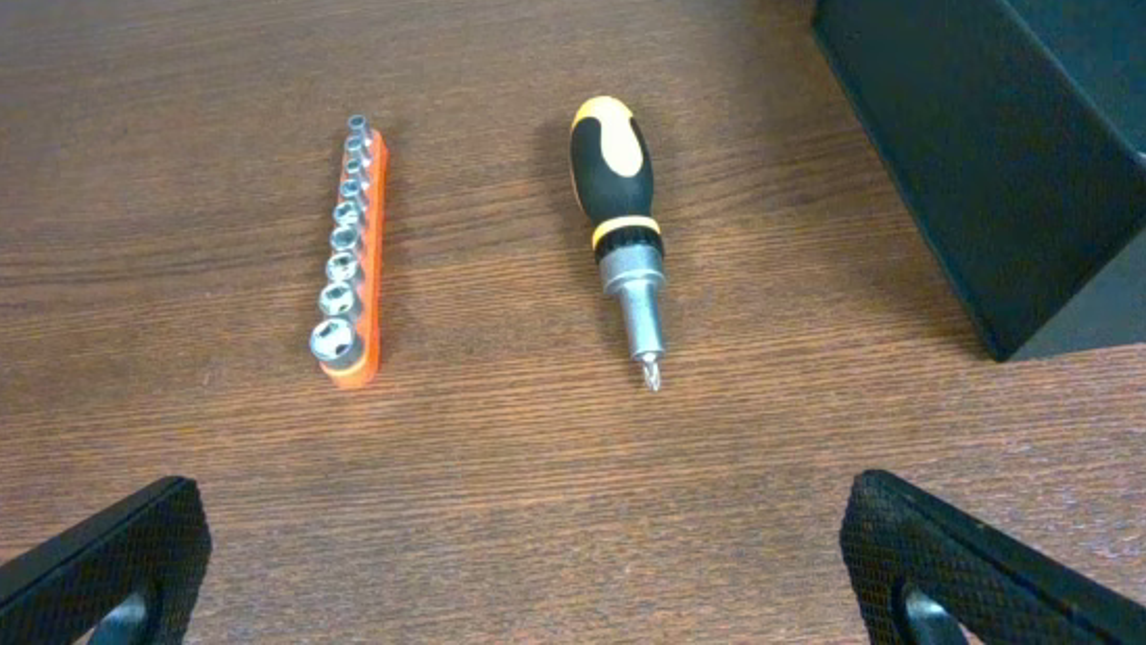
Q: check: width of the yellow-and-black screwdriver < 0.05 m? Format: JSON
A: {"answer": true}
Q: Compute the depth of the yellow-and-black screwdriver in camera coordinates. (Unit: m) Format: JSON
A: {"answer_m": 0.249}
